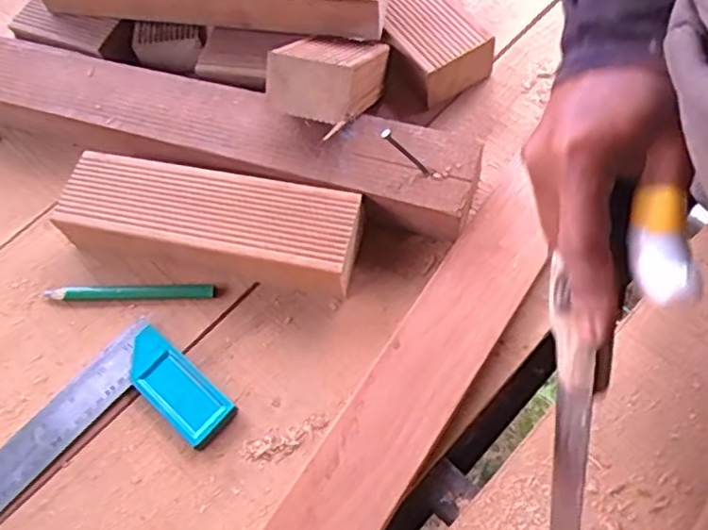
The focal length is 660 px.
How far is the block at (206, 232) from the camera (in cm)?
51.7
